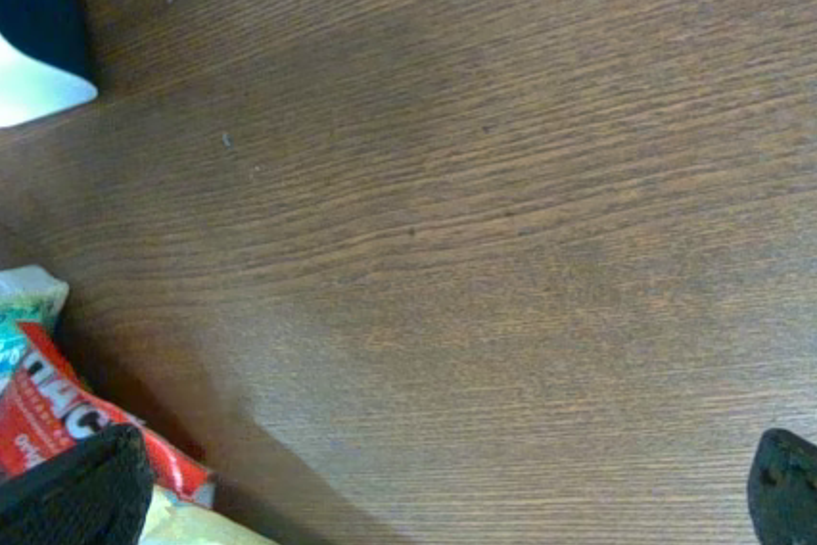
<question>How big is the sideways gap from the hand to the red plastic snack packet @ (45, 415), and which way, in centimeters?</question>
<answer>That's 19.2 cm left.</answer>
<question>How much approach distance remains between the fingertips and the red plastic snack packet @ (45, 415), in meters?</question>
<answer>It's 0.158 m.</answer>
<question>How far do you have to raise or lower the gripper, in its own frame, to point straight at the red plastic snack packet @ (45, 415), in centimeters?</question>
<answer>Shift 13.0 cm down.</answer>
